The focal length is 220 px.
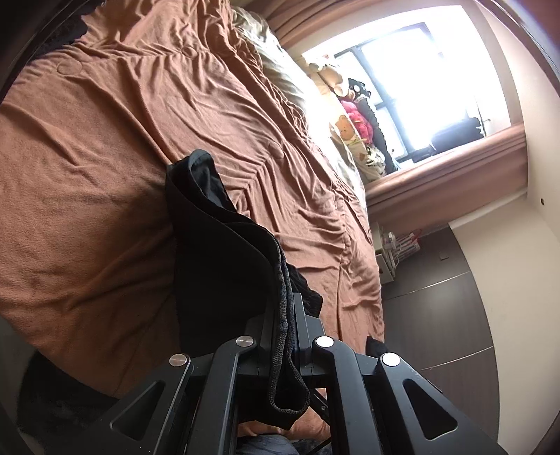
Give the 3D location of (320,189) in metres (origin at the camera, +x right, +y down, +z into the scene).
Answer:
(0.128, -0.166, 0.659)

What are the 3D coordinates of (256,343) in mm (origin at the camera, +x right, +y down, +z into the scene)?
(-10, 40, 79)

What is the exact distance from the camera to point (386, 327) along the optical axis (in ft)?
4.92

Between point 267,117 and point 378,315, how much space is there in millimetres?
849

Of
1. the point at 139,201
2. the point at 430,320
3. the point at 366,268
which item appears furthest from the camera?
the point at 430,320

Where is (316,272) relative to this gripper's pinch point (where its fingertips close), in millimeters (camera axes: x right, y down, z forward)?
(90, 38, 388)

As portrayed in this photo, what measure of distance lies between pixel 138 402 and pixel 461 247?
2.20 m

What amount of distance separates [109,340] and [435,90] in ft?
8.88

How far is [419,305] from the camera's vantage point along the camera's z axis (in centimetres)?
142.9

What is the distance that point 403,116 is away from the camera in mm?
1803

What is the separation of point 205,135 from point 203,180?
169 mm

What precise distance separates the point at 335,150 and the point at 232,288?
1208mm

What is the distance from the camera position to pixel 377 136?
5.133 ft

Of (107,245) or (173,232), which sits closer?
(107,245)

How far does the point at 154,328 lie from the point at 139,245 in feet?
0.29

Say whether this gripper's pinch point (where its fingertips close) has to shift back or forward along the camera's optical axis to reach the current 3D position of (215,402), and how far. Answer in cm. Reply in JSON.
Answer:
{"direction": "back", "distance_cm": 8.2}

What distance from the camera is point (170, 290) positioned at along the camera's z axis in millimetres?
208

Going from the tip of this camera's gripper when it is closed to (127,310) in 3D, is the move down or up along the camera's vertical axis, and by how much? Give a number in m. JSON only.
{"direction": "down", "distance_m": 0.030}

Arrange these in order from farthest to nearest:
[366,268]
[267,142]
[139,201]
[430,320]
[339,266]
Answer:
[430,320], [366,268], [339,266], [267,142], [139,201]

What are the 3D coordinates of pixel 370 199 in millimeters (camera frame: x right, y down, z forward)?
(722, -345, 1599)

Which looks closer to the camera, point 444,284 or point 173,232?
point 173,232

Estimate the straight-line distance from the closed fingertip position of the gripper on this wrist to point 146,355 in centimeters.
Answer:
15.1

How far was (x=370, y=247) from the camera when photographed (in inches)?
37.35

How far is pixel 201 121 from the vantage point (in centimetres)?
35.2

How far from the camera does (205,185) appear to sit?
0.783ft

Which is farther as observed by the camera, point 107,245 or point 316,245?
point 316,245

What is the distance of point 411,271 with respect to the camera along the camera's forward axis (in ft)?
5.47
